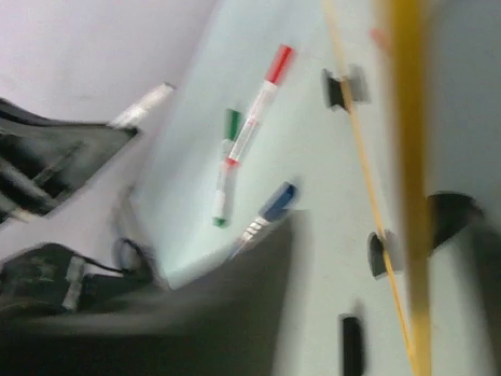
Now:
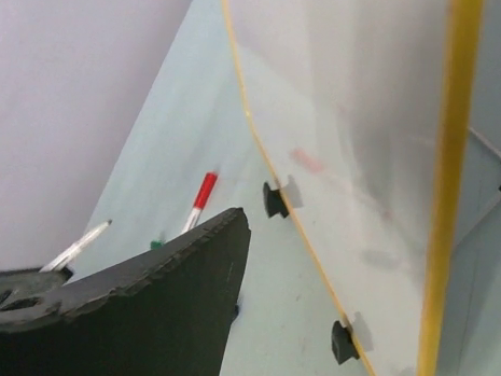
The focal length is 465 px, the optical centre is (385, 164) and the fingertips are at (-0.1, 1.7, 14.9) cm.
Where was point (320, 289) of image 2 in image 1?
[365, 195]
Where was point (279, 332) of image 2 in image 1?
[326, 225]
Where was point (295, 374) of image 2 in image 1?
[336, 269]
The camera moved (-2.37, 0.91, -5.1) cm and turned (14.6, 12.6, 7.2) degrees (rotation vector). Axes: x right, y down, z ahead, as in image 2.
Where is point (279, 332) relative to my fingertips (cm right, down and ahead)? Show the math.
Same point in image 1: (326, 225)
Lens distortion: small
With the camera's turn undone = (326, 225) rotated by (-14.6, -12.6, -7.2) degrees = (226, 375)
Disparity in x = 226 - 279 = -53 px
Pixels from centre = 226 - 385 = -159 px
Depth = (focal length × move right - pixels from centre × move ahead) / disparity = (465 × (-2.37) - (-159) × (-5.1)) / (-53) = (-1102.05 - 810.9) / (-53) = -1912.95 / (-53) = 36.1 cm
Right of the camera = (x - centre x) × depth / focal length = (279 - 385) × 36.1 / 465 = -8.2 cm
Down from the camera = (y - centre y) × depth / focal length = (332 - 164) × 36.1 / 465 = 13.0 cm
From the fingertips = (right, down, depth) - fingertips = (-8.2, 13.0, 36.1) - (-0.1, 1.7, 14.9) = (-8.1, 11.3, 21.2) cm
Between the fingers? no
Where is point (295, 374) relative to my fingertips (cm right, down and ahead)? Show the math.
Same point in image 1: (336, 269)
Lens distortion: small
With the camera's turn undone = (336, 269) rotated by (-14.6, -12.6, -7.2) degrees = (241, 427)
Disparity in x = 241 - 295 = -54 px
Pixels from centre = 241 - 385 = -144 px
Depth = (focal length × move right - pixels from centre × move ahead) / disparity = (465 × (-2.37) - (-144) × (-5.1)) / (-54) = (-1102.05 - 734.4) / (-54) = -1836.45 / (-54) = 34.0 cm
Right of the camera = (x - centre x) × depth / focal length = (295 - 385) × 34.0 / 465 = -6.6 cm
Down from the camera = (y - centre y) × depth / focal length = (374 - 164) × 34.0 / 465 = 15.4 cm
From the fingertips = (right, down, depth) - fingertips = (-6.6, 15.4, 34.0) - (-0.1, 1.7, 14.9) = (-6.5, 13.7, 19.1) cm
Between the fingers? no
